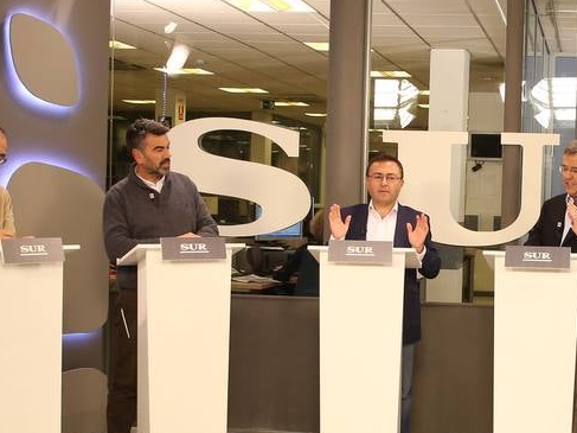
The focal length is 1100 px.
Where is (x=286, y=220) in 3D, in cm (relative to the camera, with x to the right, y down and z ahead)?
(0, 2, 660)

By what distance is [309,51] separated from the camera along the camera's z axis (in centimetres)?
918

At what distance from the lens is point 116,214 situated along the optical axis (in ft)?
17.5

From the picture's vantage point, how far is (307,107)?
278 inches

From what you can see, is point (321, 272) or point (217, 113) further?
point (217, 113)

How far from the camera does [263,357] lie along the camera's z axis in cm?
653

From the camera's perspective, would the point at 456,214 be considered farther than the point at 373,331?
Yes

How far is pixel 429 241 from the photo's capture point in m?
5.56

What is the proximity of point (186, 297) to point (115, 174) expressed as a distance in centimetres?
228

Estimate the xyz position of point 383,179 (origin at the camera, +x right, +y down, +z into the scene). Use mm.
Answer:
(454, -175, 5272)

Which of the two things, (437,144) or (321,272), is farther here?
(437,144)

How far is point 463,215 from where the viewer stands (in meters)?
6.34

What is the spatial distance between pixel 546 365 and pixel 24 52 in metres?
3.21

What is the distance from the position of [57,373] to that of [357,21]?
2.93 meters

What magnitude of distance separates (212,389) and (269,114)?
221 cm

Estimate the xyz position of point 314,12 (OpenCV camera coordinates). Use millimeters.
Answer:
(208, -1467, 8187)

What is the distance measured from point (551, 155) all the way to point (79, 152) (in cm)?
265

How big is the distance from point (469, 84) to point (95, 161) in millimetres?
2178

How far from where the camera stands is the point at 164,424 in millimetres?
4911

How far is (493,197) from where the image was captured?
6347 millimetres

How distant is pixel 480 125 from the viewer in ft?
21.2
